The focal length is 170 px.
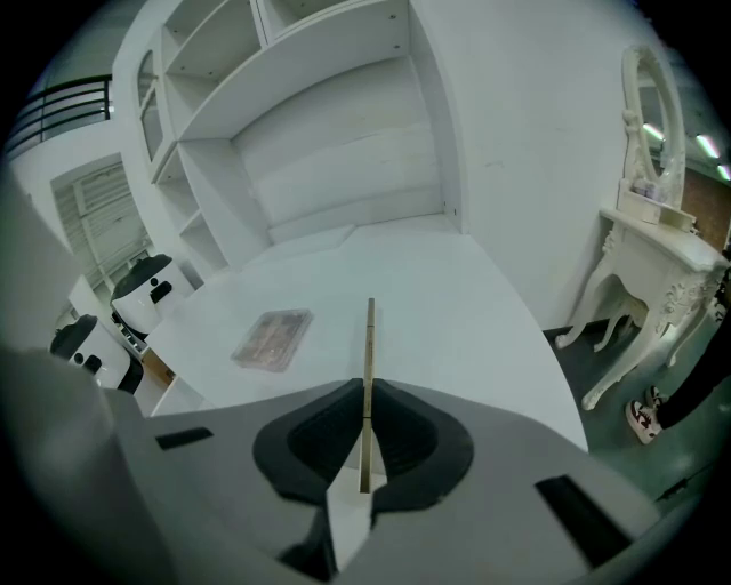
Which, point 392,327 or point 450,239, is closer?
point 392,327

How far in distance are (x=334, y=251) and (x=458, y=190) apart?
0.301m

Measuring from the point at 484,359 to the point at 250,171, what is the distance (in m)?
0.882

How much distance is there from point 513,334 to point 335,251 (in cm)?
36.7

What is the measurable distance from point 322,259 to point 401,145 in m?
0.414

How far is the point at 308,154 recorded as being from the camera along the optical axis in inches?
18.56

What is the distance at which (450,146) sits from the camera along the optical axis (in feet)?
0.845

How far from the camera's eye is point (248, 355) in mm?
179

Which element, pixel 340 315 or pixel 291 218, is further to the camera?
pixel 291 218

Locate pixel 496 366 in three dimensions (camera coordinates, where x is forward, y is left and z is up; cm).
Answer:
(10.8, -9.9, -5.6)

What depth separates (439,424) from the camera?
5.6cm

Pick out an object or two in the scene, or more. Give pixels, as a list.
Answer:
- thin makeup stick (369, 333)

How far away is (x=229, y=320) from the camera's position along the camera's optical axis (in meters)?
0.262

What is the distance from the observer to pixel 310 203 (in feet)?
1.891

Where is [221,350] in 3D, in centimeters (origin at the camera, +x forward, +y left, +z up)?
(19.9, 21.0, -8.2)

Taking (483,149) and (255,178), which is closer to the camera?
(483,149)

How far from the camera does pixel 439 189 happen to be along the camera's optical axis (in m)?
0.456

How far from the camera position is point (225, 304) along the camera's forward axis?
32.6 cm
